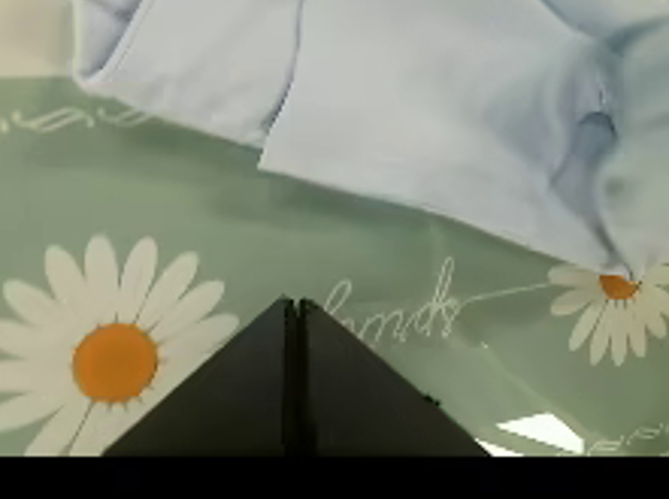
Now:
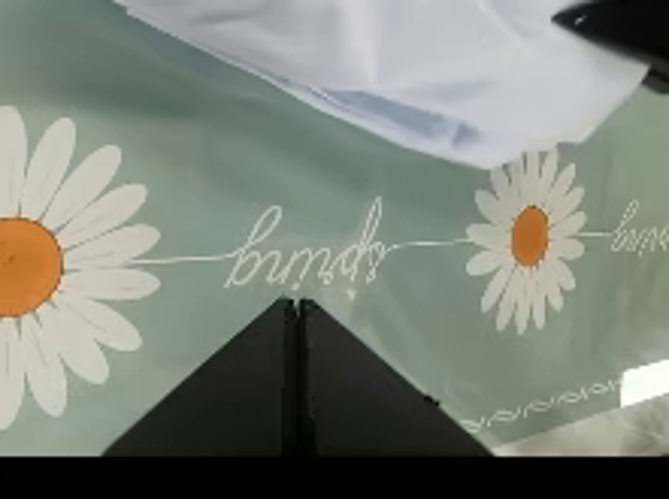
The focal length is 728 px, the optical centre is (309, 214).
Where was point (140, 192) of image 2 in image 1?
[218, 286]
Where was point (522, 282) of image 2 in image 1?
[615, 316]
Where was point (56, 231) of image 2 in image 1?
[148, 330]
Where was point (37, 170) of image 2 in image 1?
[129, 283]
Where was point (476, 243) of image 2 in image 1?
[560, 284]
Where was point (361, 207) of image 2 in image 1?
[432, 267]
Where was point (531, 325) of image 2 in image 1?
[630, 356]
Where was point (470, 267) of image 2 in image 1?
[555, 308]
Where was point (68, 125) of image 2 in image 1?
[150, 243]
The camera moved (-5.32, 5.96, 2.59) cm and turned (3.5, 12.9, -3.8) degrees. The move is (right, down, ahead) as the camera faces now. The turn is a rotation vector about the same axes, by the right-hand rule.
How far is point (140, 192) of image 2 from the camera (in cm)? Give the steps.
In image 1: (218, 286)
Lens distortion: small
With the camera's turn undone = (218, 286) rotated by (-3.5, -12.9, 3.8) degrees = (36, 325)
Parallax in y = 325 − 192 = 133 px
Pixels from centre = 325 − 214 = 111 px
Depth = (focal length × move down − pixels from centre × move ahead) ÷ parallax = (728 × 5.96 − 111 × 2.59) ÷ 133 = (4338.88 − 287.49) ÷ 133 = 4051.39 ÷ 133 = 30.5 cm
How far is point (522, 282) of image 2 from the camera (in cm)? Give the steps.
In image 1: (615, 316)
Lens distortion: small
With the camera's turn undone = (615, 316) rotated by (-3.5, -12.9, 3.8) degrees = (430, 368)
Parallax in x = 430 − 522 = -92 px
Pixels from centre = 430 − 309 = 121 px
Depth = (focal length × move right − pixels from centre × move ahead) ÷ parallax = (728 × (-5.32) − 121 × 2.59) ÷ (-92) = (-3872.96 − 313.39) ÷ (-92) = -4186.35 ÷ (-92) = 45.5 cm
